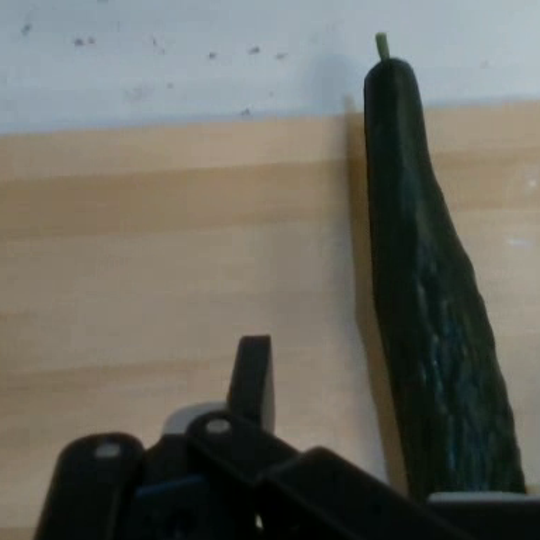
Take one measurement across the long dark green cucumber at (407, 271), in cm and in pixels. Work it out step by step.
Physical size ≈ 3.1 cm
Edge pixels: (374, 277), (469, 260)
Size in pixels = √((469 − 374)² + (277 − 260)²) = 97 px
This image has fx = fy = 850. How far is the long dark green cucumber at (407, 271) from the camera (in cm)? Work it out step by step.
Distance = focal length × physical size / size in pixels = 850 × 3.1 / 97 = 27.2 cm
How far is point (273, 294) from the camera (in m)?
0.303
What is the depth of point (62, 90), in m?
0.354
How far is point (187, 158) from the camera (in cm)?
32.7
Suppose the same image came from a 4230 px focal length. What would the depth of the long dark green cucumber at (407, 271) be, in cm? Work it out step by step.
Distance = focal length × physical size / size in pixels = 4230 × 3.1 / 97 = 135.2 cm
